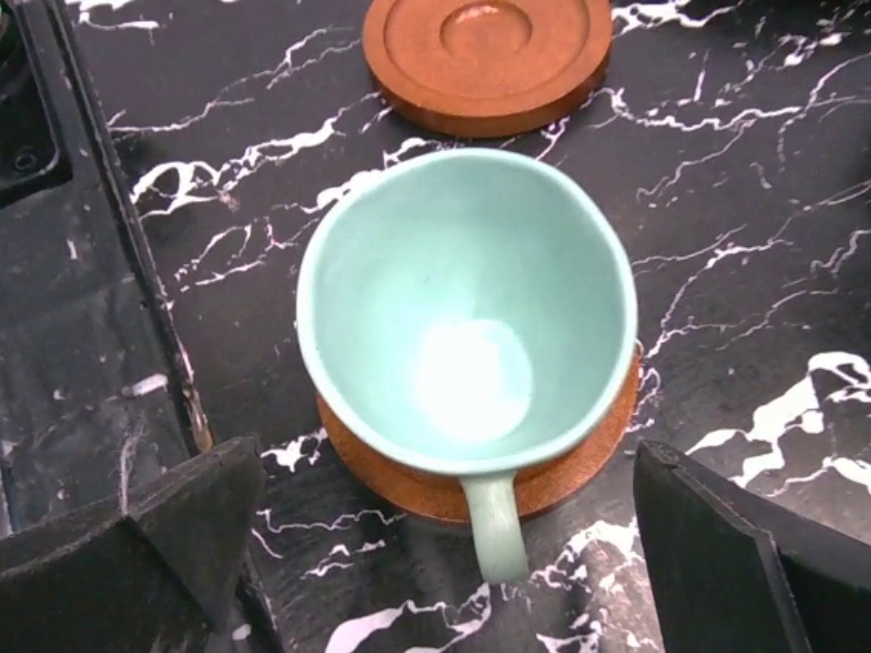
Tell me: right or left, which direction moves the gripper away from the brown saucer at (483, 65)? left
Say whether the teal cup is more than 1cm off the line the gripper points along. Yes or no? Yes
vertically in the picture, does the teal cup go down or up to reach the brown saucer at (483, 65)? up
